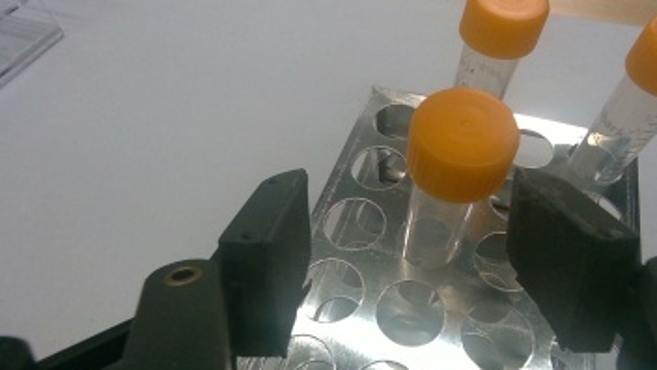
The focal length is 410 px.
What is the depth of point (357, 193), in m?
0.134
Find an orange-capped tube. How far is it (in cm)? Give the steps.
Location: (504, 12)
Edges: (462, 24), (534, 45)
Size in the image = √((534 − 462)² + (45 − 24)²) = 75 px
Physical size ≈ 1.9 cm
Distance = focal length × physical size / size in the image = 410 × 1.9 / 75 = 10.4 cm
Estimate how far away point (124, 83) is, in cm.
27.6
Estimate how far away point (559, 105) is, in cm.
26.0
